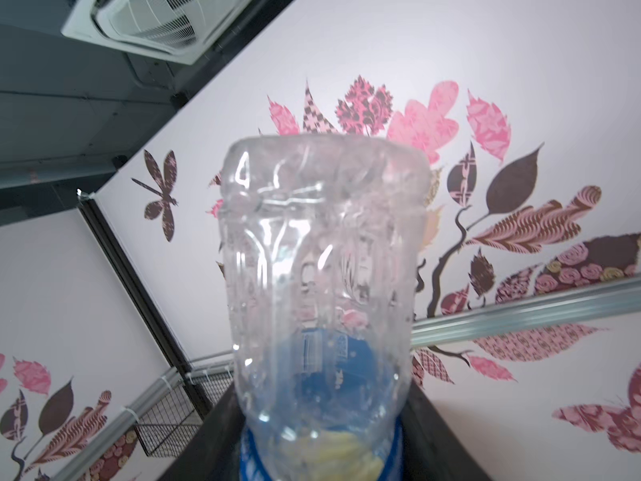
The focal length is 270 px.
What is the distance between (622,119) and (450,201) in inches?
7.68

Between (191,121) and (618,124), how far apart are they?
63.9cm

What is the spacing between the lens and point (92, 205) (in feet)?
2.35

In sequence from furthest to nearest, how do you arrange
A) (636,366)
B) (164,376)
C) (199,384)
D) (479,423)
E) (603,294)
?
1. (199,384)
2. (164,376)
3. (479,423)
4. (636,366)
5. (603,294)

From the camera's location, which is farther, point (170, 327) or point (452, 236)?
point (170, 327)

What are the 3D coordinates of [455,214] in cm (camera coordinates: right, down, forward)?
(20.3, -3.7, 40.3)

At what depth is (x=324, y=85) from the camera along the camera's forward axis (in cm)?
40.6

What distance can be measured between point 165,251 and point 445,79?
68.8cm

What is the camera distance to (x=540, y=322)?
372 mm

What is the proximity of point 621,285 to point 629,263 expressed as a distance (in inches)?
1.39

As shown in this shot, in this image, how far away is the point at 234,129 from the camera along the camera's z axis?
49.2 cm

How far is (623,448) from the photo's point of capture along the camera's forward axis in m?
0.44

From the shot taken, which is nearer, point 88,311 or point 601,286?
point 601,286

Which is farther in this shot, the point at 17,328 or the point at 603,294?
the point at 17,328

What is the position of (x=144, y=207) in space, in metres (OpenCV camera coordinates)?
(-0.428, -0.076, 0.657)

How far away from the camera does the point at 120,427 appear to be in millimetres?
647

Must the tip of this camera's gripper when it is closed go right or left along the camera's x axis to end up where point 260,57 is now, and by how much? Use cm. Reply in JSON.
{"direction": "left", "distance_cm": 9.7}

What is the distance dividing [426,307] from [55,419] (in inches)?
31.00

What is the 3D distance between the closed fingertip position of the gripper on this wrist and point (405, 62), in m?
0.40

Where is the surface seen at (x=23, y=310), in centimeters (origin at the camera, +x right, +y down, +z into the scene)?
(-63.6, 13.9, 58.6)

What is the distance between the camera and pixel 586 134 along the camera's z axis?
31.6 cm

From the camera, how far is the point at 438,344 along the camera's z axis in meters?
0.45

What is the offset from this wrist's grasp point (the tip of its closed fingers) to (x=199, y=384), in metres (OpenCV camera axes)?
(-0.351, 0.344, 0.708)

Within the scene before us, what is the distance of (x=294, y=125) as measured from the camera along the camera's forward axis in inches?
17.56

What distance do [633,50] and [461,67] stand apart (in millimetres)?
164

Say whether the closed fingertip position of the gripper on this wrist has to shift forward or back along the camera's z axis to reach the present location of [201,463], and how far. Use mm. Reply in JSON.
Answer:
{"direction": "back", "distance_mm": 36}

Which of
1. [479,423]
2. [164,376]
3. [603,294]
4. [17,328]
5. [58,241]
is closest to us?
[603,294]
